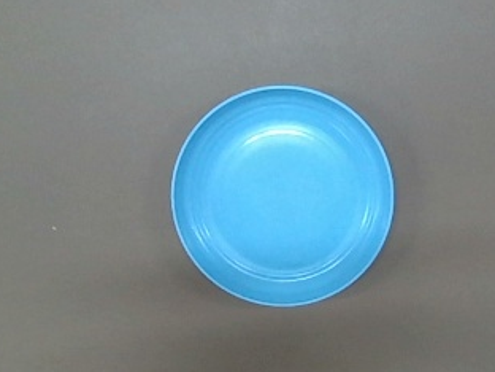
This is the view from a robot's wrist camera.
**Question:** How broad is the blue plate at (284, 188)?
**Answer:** Roughly 19.6 cm.

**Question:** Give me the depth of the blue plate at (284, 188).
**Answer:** Roughly 55.9 cm.

